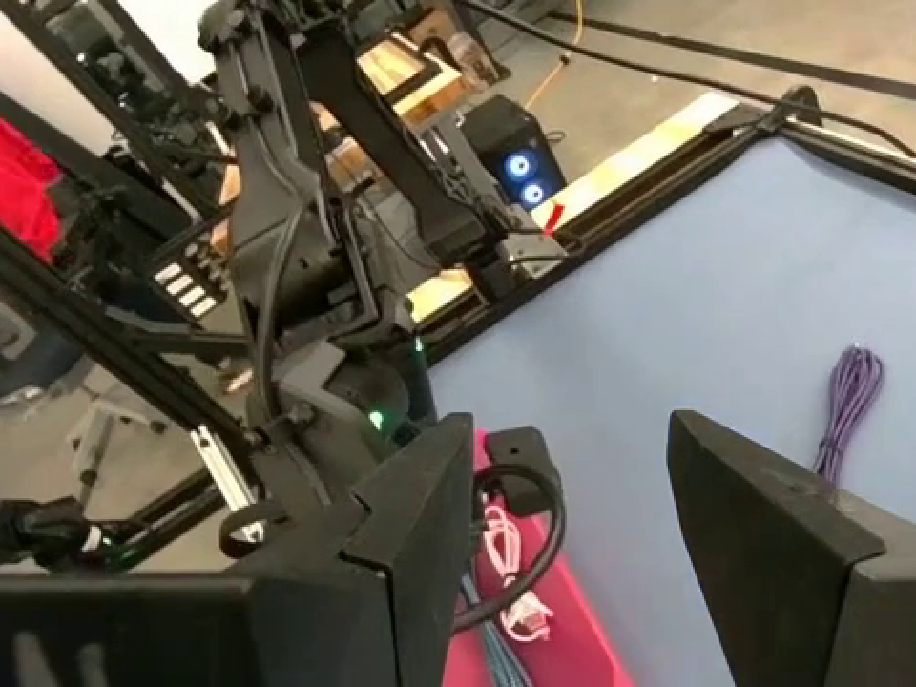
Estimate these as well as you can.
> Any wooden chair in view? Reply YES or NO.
NO
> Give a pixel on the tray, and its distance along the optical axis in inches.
(560, 611), 18 inches
